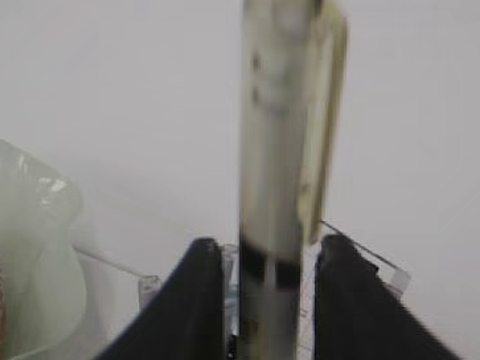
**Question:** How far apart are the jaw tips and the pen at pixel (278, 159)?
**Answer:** 0.029 m

